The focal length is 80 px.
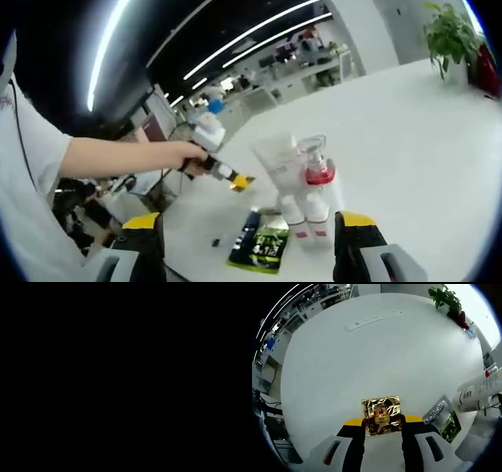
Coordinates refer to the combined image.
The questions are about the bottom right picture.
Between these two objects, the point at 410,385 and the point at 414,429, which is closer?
the point at 414,429

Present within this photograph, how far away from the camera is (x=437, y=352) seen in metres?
0.21

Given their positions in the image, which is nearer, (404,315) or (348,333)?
(348,333)

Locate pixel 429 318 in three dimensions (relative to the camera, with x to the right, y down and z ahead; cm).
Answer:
(28.8, -33.4, 31.0)

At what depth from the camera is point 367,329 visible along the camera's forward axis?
0.829 feet

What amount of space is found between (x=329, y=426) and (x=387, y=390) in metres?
0.17

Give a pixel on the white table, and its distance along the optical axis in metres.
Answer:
(369, 362), 0.202 metres

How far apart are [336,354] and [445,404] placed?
33.4 cm

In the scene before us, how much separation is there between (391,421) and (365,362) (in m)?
0.15

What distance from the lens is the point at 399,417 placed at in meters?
0.11

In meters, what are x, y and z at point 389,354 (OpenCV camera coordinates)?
(0.028, -0.062, 0.210)

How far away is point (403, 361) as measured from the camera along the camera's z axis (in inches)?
7.93

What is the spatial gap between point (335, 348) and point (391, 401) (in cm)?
22.6

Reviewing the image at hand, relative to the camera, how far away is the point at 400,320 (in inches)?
10.85

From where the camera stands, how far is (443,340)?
242mm

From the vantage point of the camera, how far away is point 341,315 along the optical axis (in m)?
0.32

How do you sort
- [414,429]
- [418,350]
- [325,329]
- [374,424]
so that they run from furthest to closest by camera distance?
[325,329] > [418,350] > [374,424] > [414,429]

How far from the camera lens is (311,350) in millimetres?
233
